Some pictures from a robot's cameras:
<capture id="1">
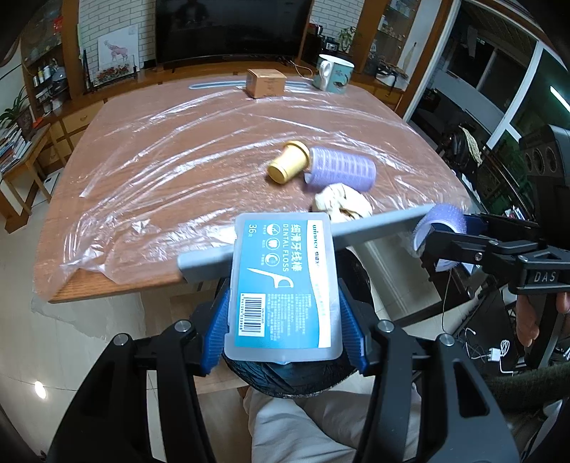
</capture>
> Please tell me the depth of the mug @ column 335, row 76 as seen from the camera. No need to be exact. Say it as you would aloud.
Thirty-eight centimetres.
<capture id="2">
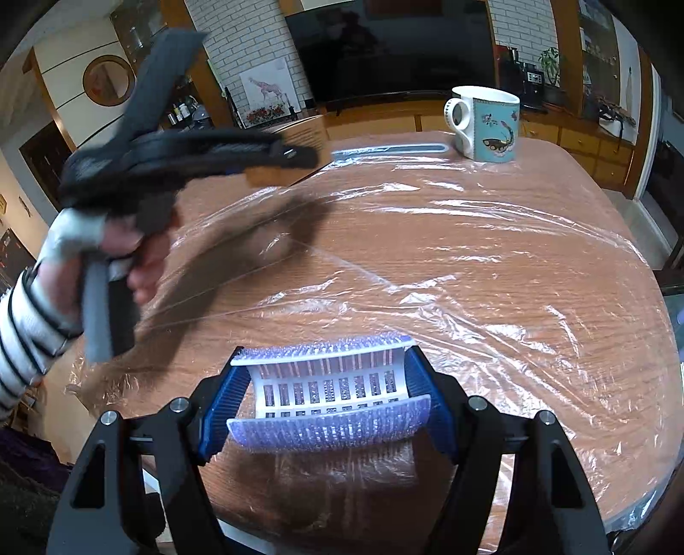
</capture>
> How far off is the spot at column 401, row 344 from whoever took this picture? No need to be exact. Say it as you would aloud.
Ten centimetres.
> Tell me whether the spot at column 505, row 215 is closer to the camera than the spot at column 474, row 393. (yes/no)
No.
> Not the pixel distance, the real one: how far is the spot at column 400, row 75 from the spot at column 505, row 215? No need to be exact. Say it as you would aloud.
One hundred sixty-one centimetres.
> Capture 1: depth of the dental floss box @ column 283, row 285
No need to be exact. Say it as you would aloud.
Ten centimetres.
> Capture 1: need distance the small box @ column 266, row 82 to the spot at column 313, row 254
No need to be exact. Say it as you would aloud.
Thirty-four centimetres.
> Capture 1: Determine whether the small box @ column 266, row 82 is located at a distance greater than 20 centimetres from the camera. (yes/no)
Yes.
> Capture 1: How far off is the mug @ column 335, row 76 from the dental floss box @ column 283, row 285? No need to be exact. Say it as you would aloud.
Forty-eight centimetres.
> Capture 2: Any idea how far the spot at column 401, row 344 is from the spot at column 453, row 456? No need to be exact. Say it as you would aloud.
Five centimetres.
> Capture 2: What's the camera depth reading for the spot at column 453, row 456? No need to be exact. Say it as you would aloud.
Six centimetres.
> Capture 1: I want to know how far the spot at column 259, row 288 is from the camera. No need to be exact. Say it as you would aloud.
Ten centimetres.
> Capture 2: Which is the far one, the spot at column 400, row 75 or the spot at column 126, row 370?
The spot at column 400, row 75.
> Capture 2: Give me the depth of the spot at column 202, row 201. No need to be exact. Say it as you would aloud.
Thirty-six centimetres.
